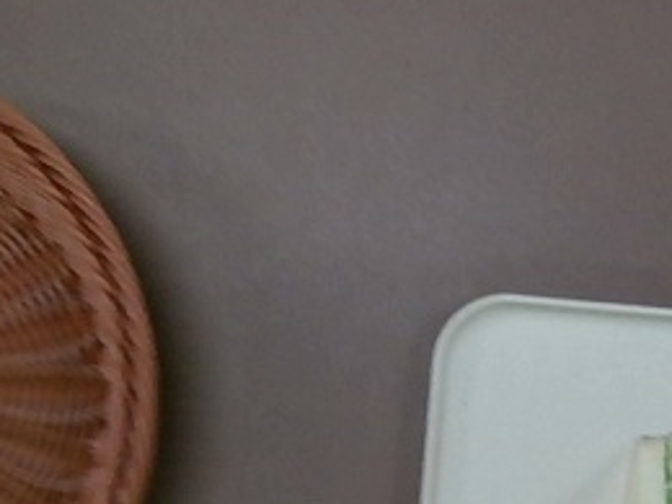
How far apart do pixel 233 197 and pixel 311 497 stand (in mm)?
145

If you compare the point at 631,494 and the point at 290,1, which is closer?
the point at 631,494

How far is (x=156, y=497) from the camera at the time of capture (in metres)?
0.474

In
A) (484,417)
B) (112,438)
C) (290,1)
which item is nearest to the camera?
(112,438)

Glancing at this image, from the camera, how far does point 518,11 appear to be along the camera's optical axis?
1.568ft

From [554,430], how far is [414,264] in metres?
0.101

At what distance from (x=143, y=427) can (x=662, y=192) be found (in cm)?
25.5

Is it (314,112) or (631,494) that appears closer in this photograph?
(631,494)

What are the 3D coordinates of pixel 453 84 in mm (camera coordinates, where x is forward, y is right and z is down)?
(478, 56, -78)

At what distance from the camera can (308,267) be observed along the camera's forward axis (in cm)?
47.7

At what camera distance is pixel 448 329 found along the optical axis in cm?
45.4

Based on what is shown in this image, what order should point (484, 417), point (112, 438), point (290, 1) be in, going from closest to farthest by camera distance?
point (112, 438), point (484, 417), point (290, 1)

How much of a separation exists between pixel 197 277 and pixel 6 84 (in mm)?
128

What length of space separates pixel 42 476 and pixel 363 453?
0.475 ft

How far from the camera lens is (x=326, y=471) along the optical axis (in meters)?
0.466

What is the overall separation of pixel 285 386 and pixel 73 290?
10.4 centimetres

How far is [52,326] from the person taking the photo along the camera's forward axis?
474 mm

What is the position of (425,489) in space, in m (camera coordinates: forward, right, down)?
(0.447, 0.041, 0.108)

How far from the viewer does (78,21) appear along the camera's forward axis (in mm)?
503

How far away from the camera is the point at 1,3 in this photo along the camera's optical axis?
20.04 inches

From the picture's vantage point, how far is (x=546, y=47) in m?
0.474

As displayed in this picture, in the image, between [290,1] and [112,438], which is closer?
[112,438]

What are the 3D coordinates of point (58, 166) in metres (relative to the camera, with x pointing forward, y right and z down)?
(0.436, -0.112, -0.034)
